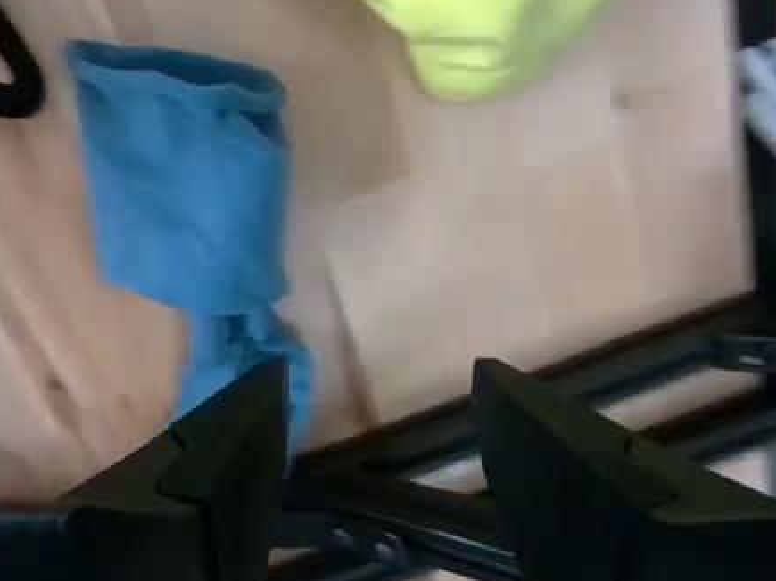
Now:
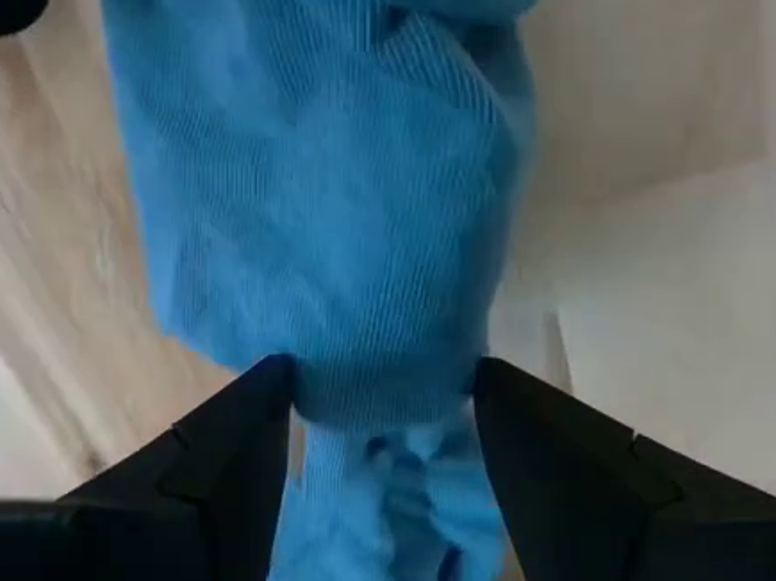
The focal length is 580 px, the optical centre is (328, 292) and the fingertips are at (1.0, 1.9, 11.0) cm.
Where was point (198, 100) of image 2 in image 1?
[132, 148]
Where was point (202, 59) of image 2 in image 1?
[134, 126]
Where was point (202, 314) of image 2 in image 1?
[130, 263]
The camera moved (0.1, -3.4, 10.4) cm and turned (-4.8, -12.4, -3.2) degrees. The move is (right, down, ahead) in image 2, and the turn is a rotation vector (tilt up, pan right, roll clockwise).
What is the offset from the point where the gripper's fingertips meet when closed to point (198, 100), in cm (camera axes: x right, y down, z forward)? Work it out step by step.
Same point in image 1: (132, 148)
Lens distortion: small
Corrected for the turn = (132, 148) rotated by (4.8, 12.4, 3.2) degrees = (271, 96)
Shift in x = 271 - 198 = 73 px
Pixels from centre = 271 - 328 = -57 px
Depth = (focal length · move right - pixels from centre · move ahead) / shift = (580 · 0.1 - (-57) · 10.4) / 73 = (58 - (-592.8)) / 73 = 650.8 / 73 = 8.9 cm
Right of the camera = (x - centre x) · depth / focal length = (198 - 328) · 8.9 / 580 = -2.0 cm
Down from the camera = (y - centre y) · depth / focal length = (100 - 292) · 8.9 / 580 = -2.9 cm
From the fingertips = (right, down, depth) - fingertips = (-2.0, -2.9, 8.9) - (1.0, 1.9, 11.0) = (-3.0, -4.8, -2.1) cm
Would the fingertips close on that exact spot? no
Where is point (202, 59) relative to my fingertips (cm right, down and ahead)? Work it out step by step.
Same point in image 1: (134, 126)
Lens distortion: small
Corrected for the turn = (134, 126) rotated by (4.8, 12.4, 3.2) degrees = (273, 74)
Shift in x = 273 - 202 = 71 px
Pixels from centre = 273 - 328 = -55 px
Depth = (focal length · move right - pixels from centre · move ahead) / shift = (580 · 0.1 - (-55) · 10.4) / 71 = (58 - (-572)) / 71 = 630 / 71 = 8.9 cm
Right of the camera = (x - centre x) · depth / focal length = (202 - 328) · 8.9 / 580 = -1.9 cm
Down from the camera = (y - centre y) · depth / focal length = (59 - 292) · 8.9 / 580 = -3.6 cm
From the fingertips = (right, down, depth) - fingertips = (-1.9, -3.6, 8.9) - (1.0, 1.9, 11.0) = (-2.9, -5.5, -2.1) cm
Would the fingertips close on that exact spot? no
